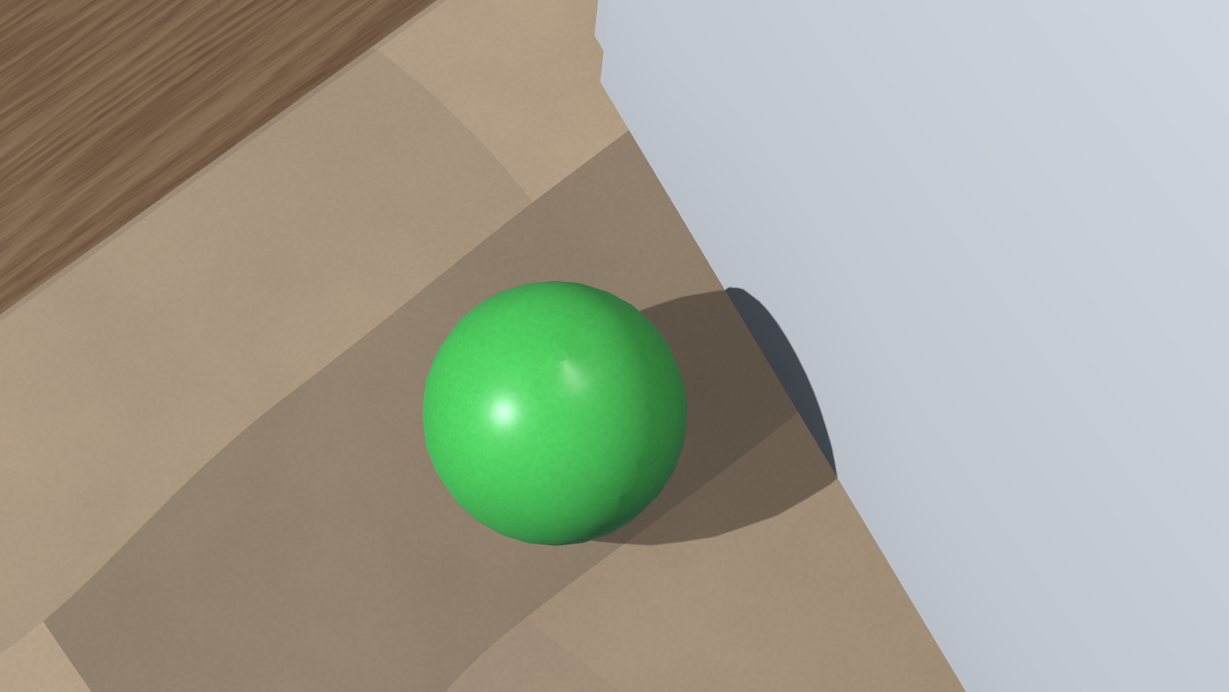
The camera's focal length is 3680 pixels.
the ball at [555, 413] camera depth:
57.4 centimeters
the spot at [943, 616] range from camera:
59.6 centimeters
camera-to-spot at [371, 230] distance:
63.2 centimeters
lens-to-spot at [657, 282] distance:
63.1 centimeters
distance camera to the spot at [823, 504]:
61.4 centimeters
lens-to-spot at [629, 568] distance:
60.7 centimeters
